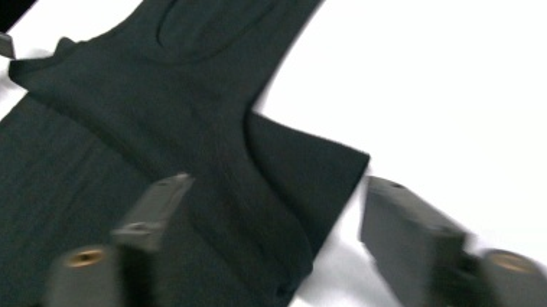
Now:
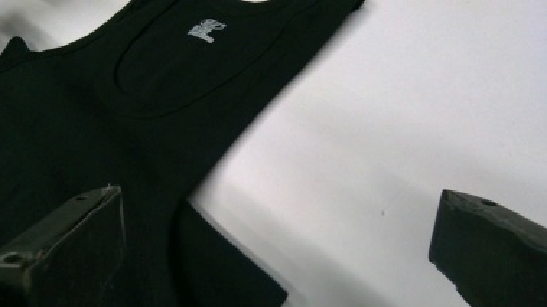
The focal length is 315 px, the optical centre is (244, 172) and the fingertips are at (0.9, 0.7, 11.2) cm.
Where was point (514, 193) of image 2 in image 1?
out of view
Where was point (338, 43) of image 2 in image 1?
out of view
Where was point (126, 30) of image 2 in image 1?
[158, 5]
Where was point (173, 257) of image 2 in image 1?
[250, 153]
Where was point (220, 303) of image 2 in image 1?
[304, 178]
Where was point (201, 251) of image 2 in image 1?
[275, 142]
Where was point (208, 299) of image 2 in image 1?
[292, 177]
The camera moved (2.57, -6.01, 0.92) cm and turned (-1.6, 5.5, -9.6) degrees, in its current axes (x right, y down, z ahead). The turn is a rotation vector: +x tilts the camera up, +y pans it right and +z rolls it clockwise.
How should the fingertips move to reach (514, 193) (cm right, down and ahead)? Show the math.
Match in image 1: out of view, so can't triangulate
Estimated depth ≈ 14.1 cm
Right of the camera = (x − centre x) × depth / focal length = (514 − 244) × 14.1 / 315 = 12.1 cm
Down from the camera = (y − centre y) × depth / focal length = (193 − 172) × 14.1 / 315 = 0.9 cm
Offset = (right, down, depth) − fingertips = (12.1, 0.9, 14.1) − (0.9, 0.7, 11.2) = (11.2, 0.2, 2.9) cm
Between the fingers? no
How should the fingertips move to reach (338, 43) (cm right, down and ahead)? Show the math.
Match in image 1: out of view, so can't triangulate
Estimated depth ≈ 21.3 cm
Right of the camera = (x − centre x) × depth / focal length = (338 − 244) × 21.3 / 315 = 6.4 cm
Down from the camera = (y − centre y) × depth / focal length = (43 − 172) × 21.3 / 315 = -8.7 cm
Offset = (right, down, depth) − fingertips = (6.4, -8.7, 21.3) − (0.9, 0.7, 11.2) = (5.5, -9.4, 10.1) cm
Between the fingers? no
